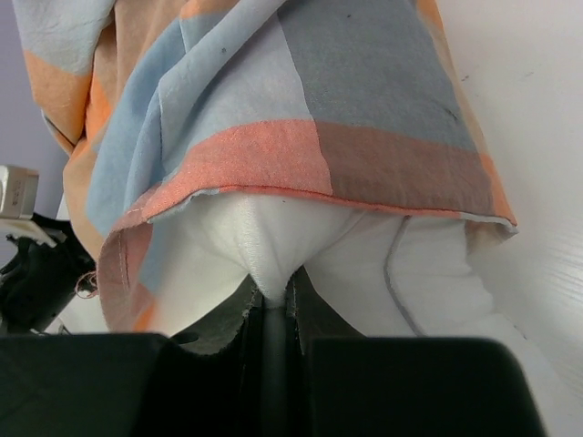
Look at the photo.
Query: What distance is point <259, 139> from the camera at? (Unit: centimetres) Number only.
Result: 12.3
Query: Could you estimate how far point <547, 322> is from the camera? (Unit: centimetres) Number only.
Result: 23.6
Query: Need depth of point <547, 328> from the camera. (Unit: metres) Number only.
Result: 0.236
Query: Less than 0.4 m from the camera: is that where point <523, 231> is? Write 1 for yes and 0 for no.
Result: 1
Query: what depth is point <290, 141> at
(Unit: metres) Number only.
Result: 0.124
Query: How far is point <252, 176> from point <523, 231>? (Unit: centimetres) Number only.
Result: 22.6
